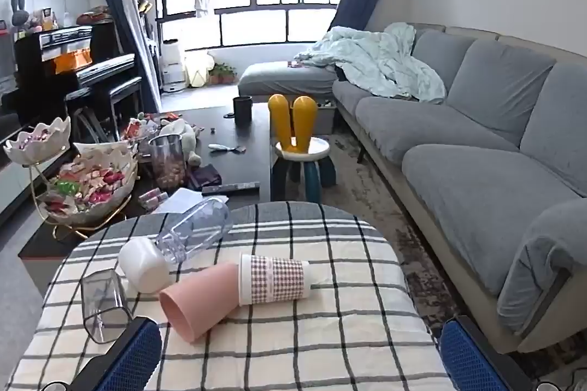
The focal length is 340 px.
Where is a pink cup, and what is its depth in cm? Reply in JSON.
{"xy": [203, 297], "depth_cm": 37.9}
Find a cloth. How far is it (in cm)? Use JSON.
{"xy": [379, 63], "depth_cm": 208.4}
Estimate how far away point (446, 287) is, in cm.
110.7
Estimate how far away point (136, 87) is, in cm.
270.2
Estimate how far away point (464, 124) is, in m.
1.419
